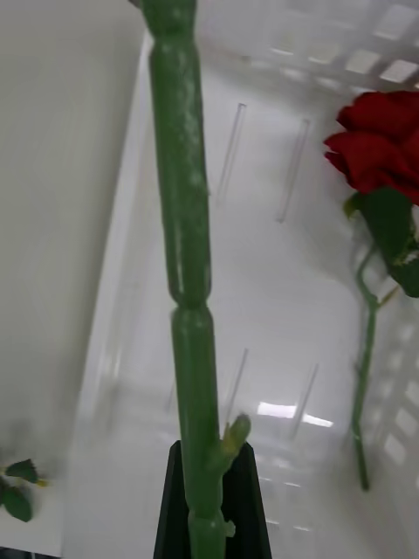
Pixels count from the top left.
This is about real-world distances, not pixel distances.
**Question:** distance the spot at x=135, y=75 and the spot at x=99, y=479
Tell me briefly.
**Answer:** Straight line: 297mm.

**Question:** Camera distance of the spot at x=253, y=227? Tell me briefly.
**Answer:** Depth: 259mm.

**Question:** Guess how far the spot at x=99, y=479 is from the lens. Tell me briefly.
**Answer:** Estimated at 253mm.

